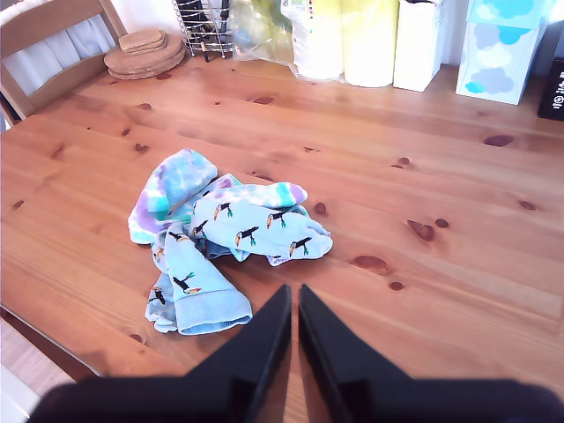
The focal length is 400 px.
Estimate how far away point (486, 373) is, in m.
0.350
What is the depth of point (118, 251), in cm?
51.8
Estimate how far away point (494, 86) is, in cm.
63.6
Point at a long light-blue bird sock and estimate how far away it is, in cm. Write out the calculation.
Pixel: (257, 229)
Opposite edges: (193, 218), (331, 244)
Size in pixels = √((331 - 193)² + (244 - 218)²) = 140 px
Actual size ≈ 16.1 cm
Depth = focal length · actual size / size in pixels = 400 · 16.1 / 140 = 46.0 cm
